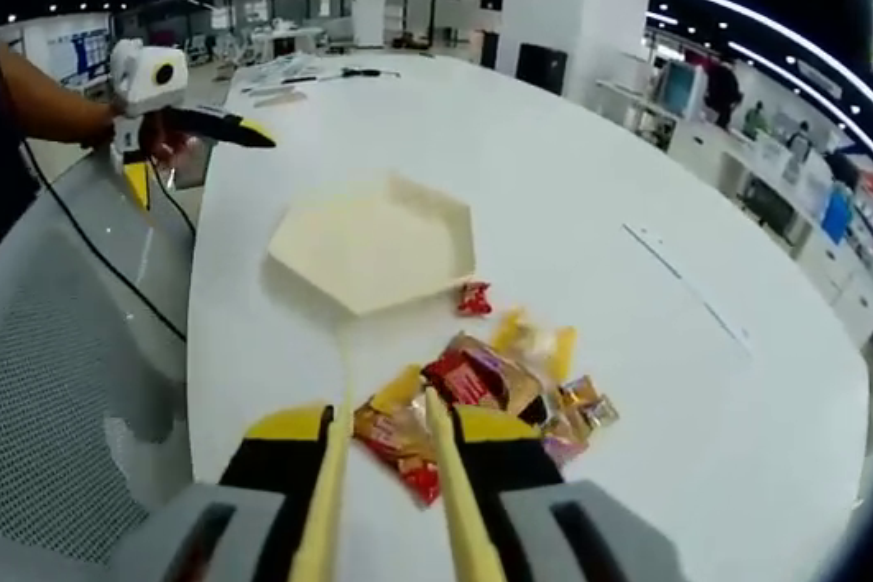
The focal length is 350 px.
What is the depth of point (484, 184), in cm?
49.7
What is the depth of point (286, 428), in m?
0.09
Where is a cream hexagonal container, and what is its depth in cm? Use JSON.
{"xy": [375, 245], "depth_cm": 36.8}
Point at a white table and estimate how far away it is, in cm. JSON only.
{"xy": [663, 181], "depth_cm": 60.3}
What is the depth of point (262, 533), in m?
0.04
